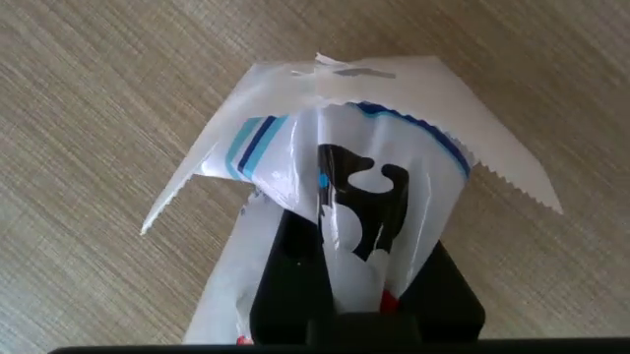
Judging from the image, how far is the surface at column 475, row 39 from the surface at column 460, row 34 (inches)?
0.3 inches
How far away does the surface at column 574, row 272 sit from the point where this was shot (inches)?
6.1 inches
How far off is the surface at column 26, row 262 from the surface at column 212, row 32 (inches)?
5.9 inches
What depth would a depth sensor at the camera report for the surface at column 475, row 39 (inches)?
5.7 inches
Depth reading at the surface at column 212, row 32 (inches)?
5.9 inches
